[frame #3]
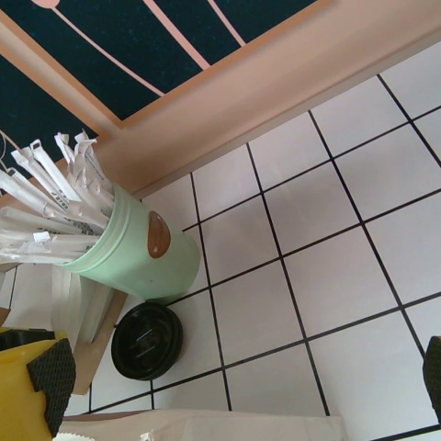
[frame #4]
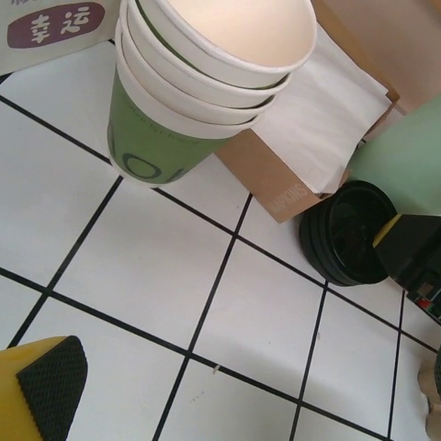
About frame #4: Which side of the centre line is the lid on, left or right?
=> right
